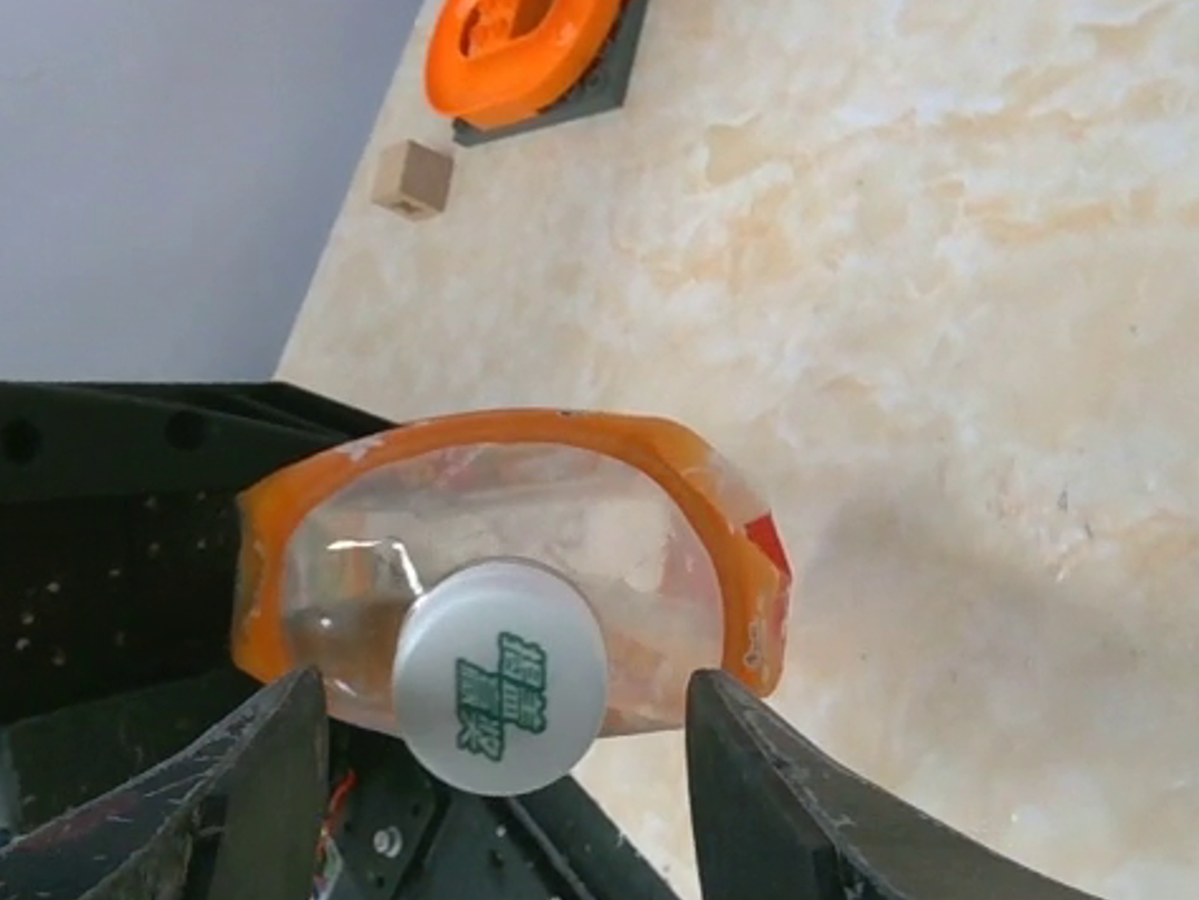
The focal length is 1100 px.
To fit around the white cap @ <502, 666>, the fingers should spread 1.2 in.
